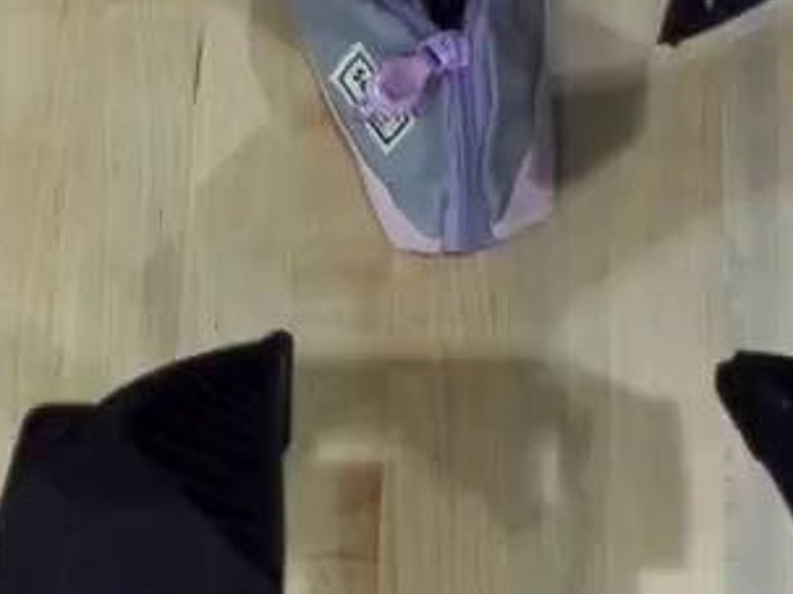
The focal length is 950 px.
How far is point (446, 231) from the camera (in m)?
0.37
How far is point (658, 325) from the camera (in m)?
0.39
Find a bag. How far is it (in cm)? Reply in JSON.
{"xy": [438, 92], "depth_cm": 33.4}
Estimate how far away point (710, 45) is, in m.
0.41
